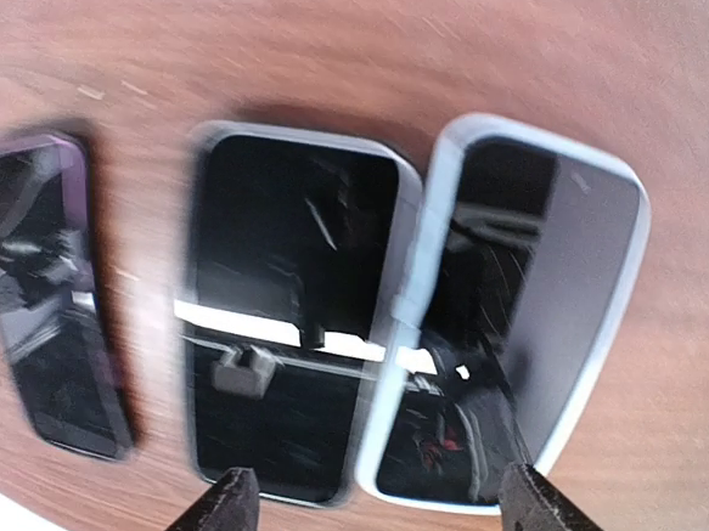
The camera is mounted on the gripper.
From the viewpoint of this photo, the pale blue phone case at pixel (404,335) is 5.3 inches away.
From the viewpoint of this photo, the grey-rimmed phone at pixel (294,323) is 5.3 inches away.
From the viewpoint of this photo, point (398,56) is 4.9 inches away.
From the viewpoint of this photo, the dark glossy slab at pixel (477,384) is 5.4 inches away.
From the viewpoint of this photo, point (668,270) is 5.3 inches away.
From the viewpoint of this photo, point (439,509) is 6.6 inches away.
